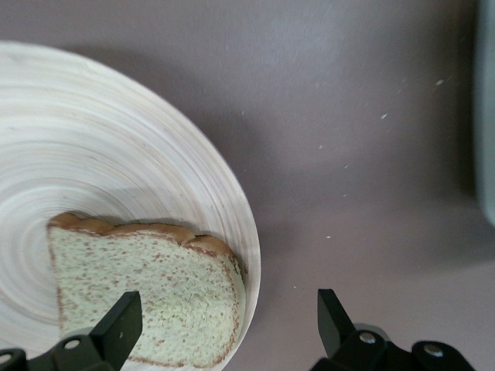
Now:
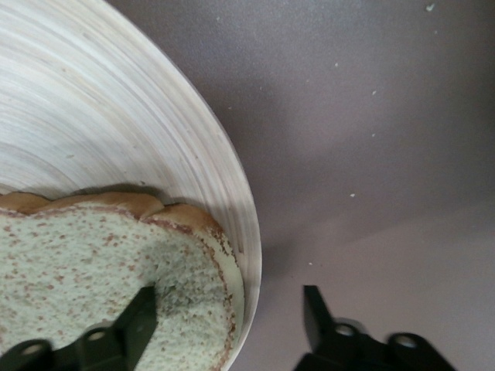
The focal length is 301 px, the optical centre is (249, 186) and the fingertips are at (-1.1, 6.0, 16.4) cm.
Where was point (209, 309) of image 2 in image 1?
[222, 311]
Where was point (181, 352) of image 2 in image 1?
[197, 344]
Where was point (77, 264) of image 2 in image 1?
[130, 273]
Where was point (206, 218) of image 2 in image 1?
[225, 247]
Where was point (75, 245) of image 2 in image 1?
[132, 259]
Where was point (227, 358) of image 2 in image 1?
[231, 349]
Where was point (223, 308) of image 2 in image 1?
[232, 311]
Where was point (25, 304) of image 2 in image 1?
[85, 299]
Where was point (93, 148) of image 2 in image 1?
[151, 193]
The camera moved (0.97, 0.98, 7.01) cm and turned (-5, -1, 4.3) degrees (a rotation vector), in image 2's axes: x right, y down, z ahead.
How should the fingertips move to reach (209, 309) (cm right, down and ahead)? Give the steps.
Match in image 1: (222, 311)
Lens distortion: small
With the camera's turn undone = (222, 311) rotated by (5, 1, -4.3) degrees = (236, 283)
Disparity in x = 236 - 209 = 27 px
Pixels from centre = 236 - 249 = -13 px
Depth = (focal length × move right - pixels from centre × move ahead) / disparity = (301 × 0.97 - (-13) × 7.01) / 27 = (291.97 - (-91.13)) / 27 = 383.1 / 27 = 14.2 cm
Right of the camera = (x - centre x) × depth / focal length = (209 - 249) × 14.2 / 301 = -1.9 cm
Down from the camera = (y - centre y) × depth / focal length = (309 - 186) × 14.2 / 301 = 5.8 cm
Offset = (right, down, depth) - fingertips = (-1.9, 5.8, 14.2) - (-1.1, 6.0, 16.4) = (-0.8, -0.2, -2.2) cm
Would the fingertips close on that exact spot? yes
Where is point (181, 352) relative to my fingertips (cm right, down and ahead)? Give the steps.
Match in image 1: (197, 344)
Lens distortion: small
With the camera's turn undone = (197, 344) rotated by (5, 1, -4.3) degrees = (215, 315)
Disparity in y = 315 - 352 = -37 px
Pixels from centre = 315 - 186 = 129 px
Depth = (focal length × move down - pixels from centre × move ahead) / disparity = (301 × 0.98 - 129 × 7.01) / (-37) = (294.98 - 904.29) / (-37) = -609.31 / (-37) = 16.5 cm
Right of the camera = (x - centre x) × depth / focal length = (181 - 249) × 16.5 / 301 = -3.7 cm
Down from the camera = (y - centre y) × depth / focal length = (352 - 186) × 16.5 / 301 = 9.1 cm
Offset = (right, down, depth) - fingertips = (-3.7, 9.1, 16.5) - (-1.1, 6.0, 16.4) = (-2.6, 3.1, 0.1) cm
Would the fingertips close on that exact spot? no
